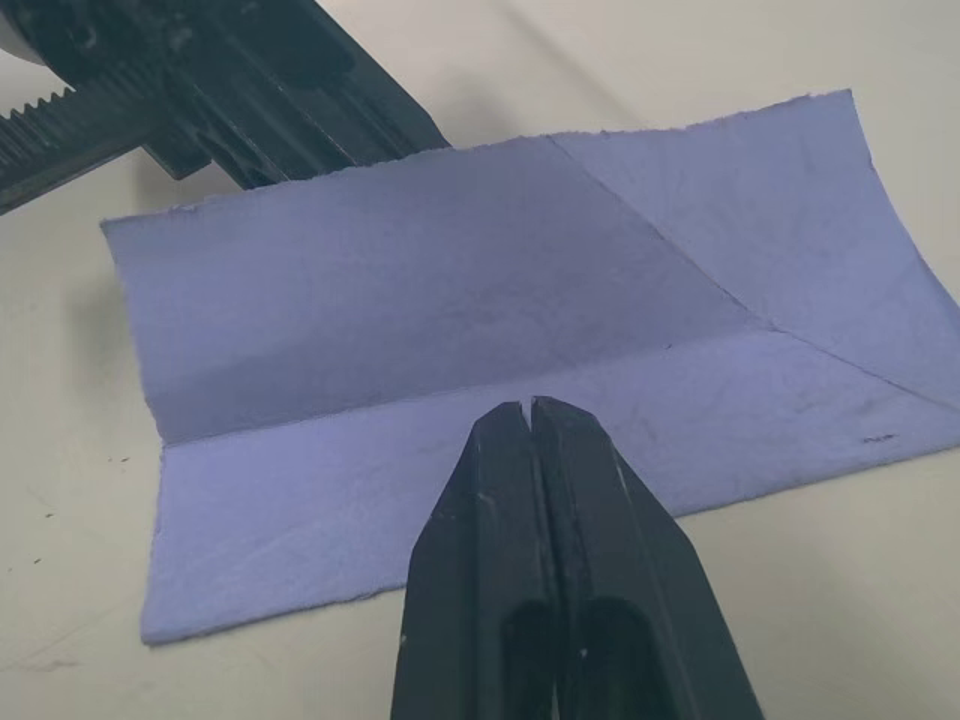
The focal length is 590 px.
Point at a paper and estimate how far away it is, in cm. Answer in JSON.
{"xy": [717, 285], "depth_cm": 11.7}
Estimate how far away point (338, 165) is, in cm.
10.2
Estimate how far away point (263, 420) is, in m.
0.103
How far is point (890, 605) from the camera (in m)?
0.090
